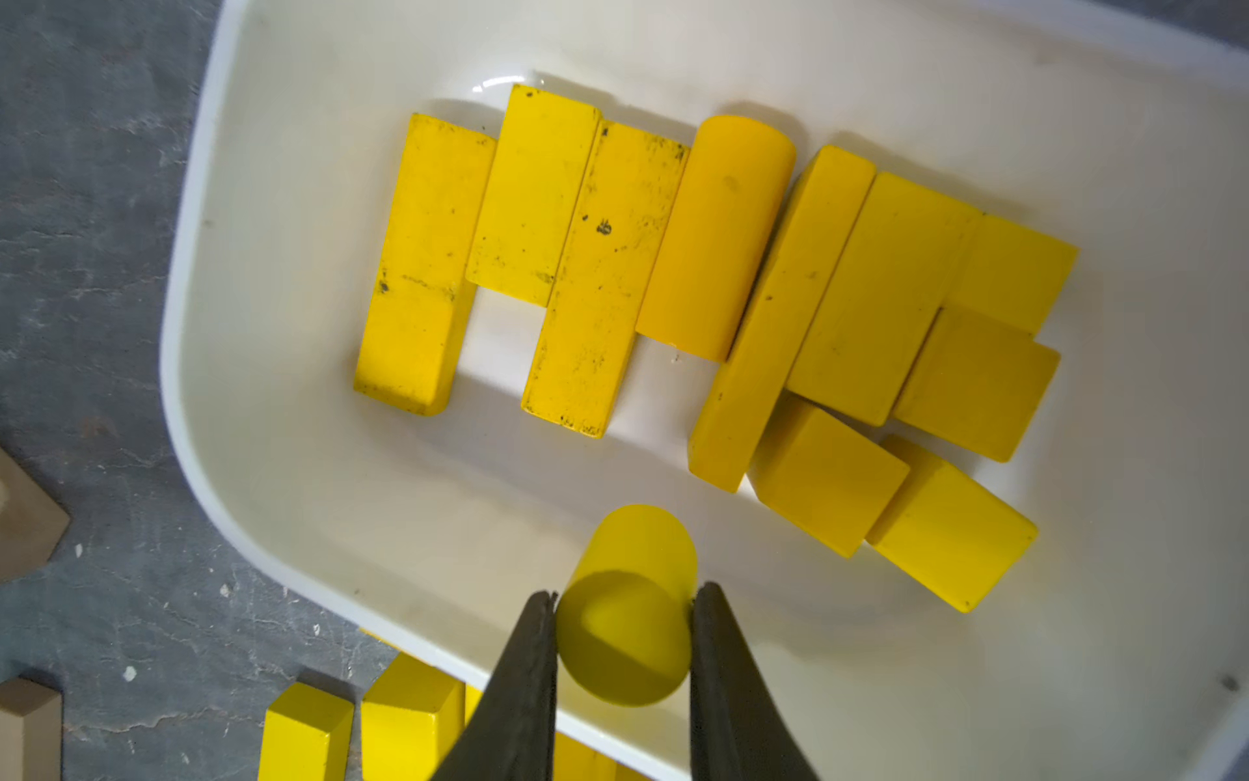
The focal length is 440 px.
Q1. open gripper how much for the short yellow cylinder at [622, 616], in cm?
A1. 2.5 centimeters

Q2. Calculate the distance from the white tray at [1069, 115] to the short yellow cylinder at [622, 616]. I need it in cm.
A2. 14.2 centimeters

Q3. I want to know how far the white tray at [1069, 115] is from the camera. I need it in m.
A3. 0.099 meters

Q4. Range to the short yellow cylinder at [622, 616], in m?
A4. 0.083 meters

